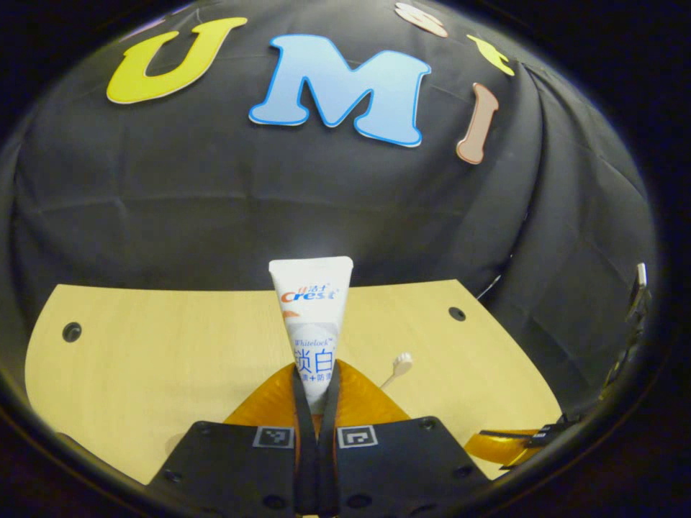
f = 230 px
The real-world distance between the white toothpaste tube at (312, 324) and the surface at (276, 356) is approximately 12.2 in.
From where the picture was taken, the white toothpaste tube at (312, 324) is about 4.0 in away.
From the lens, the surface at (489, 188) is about 26.9 in away.
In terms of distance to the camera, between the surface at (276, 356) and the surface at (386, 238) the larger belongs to the surface at (386, 238).
